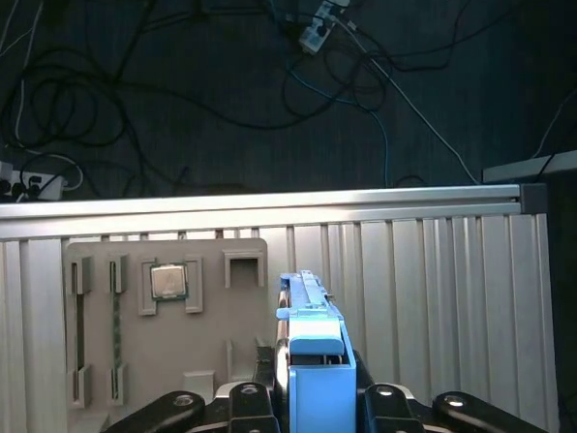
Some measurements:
What depth does the camera see point [11, 134] at? In cm, please. Format: JSON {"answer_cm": 115.7}
What depth does the camera see point [88, 23] at? In cm, please. Format: JSON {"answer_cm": 119.3}
What depth does the camera see point [246, 206] at? In cm, please. Format: JSON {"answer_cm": 42.9}
What depth does the camera see point [388, 231] at? In cm, please. Format: JSON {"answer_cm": 45.7}
